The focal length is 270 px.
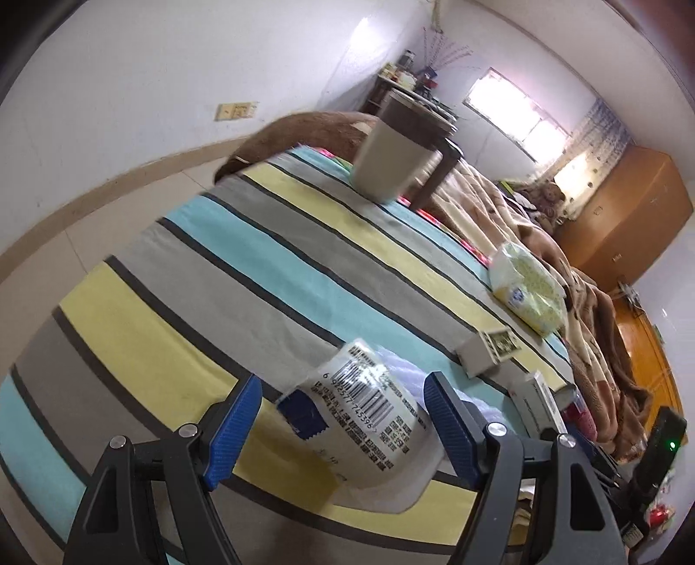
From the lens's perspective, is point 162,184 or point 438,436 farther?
point 162,184

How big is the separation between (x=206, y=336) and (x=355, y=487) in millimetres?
103

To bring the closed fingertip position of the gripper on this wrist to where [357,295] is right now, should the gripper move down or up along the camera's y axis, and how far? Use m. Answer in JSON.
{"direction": "up", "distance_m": 0.042}

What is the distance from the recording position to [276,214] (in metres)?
0.208

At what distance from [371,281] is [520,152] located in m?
2.655

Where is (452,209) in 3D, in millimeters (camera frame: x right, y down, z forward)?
(241, -214, 540)

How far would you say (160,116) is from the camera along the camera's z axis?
0.599 meters

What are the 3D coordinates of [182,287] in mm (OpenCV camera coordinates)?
(-95, -10, 135)

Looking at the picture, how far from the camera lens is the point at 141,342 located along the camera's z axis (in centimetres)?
10.7

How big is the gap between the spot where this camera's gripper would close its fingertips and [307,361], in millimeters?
27

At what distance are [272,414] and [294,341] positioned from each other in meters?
0.045

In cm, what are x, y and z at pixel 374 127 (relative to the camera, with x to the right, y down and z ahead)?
(3.3, -19.8, 24.9)

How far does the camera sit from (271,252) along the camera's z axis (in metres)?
0.182

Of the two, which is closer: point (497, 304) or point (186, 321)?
point (186, 321)

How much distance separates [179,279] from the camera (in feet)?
0.449

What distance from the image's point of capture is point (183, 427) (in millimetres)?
69

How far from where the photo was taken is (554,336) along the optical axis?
0.363m

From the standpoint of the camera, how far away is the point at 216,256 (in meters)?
0.158

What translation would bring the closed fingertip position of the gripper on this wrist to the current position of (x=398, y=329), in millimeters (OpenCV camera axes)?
(39, -16, 65)

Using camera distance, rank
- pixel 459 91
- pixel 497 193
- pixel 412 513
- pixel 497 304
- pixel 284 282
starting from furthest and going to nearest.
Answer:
pixel 459 91
pixel 497 193
pixel 497 304
pixel 284 282
pixel 412 513

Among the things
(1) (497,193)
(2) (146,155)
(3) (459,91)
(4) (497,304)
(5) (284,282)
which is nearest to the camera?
(5) (284,282)

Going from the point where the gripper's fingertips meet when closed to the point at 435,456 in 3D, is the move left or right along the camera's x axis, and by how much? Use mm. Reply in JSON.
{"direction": "right", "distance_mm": 39}

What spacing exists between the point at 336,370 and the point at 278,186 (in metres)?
0.203

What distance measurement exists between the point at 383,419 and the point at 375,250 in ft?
0.569

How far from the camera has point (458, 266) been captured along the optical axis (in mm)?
304

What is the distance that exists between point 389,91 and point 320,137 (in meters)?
1.974

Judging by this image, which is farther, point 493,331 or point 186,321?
point 493,331
